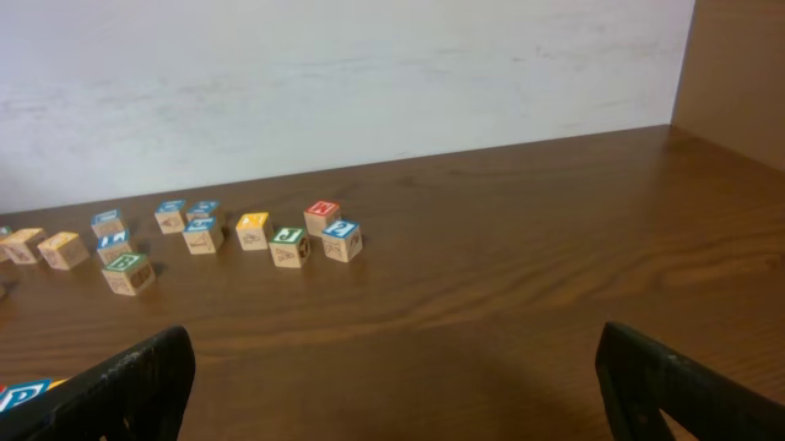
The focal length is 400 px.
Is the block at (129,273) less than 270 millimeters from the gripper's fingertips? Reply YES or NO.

NO

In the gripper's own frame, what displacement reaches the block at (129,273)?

left by 255 millimeters; down by 138 millimeters; forward by 255 millimeters

